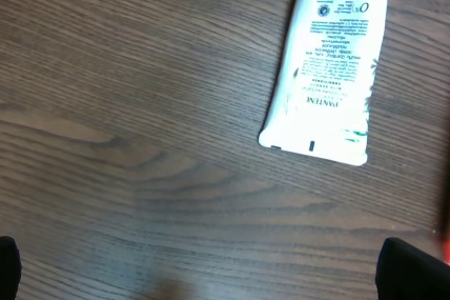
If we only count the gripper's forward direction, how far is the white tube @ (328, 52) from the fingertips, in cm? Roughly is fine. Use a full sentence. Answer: Along the gripper's pointing direction, the white tube @ (328, 52) lies ahead of the fingertips by 16 centimetres.
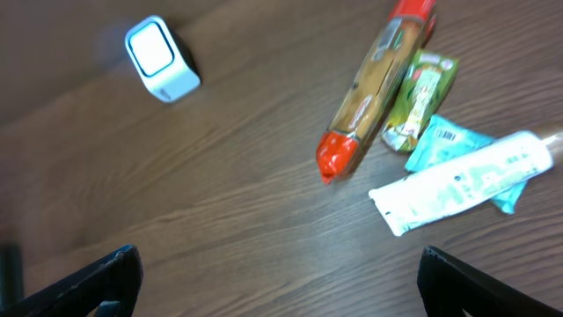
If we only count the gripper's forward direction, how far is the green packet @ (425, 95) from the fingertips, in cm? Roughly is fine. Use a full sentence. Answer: Along the gripper's pointing direction, the green packet @ (425, 95) lies ahead of the fingertips by 29 centimetres.
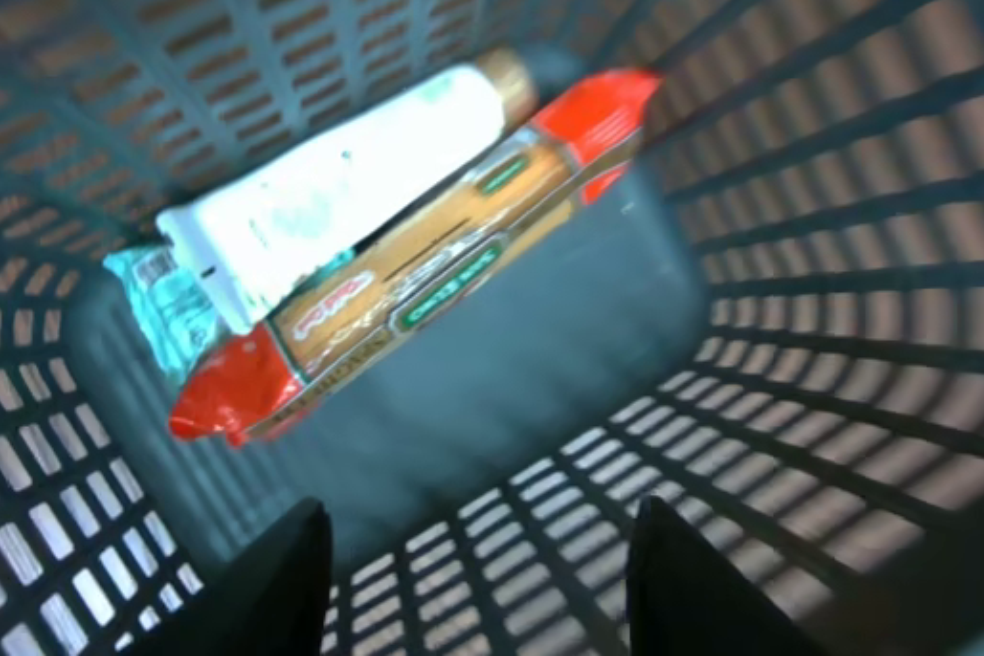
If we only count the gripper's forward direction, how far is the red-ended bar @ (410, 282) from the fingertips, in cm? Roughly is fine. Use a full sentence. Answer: Along the gripper's pointing direction, the red-ended bar @ (410, 282) lies ahead of the fingertips by 22 centimetres.
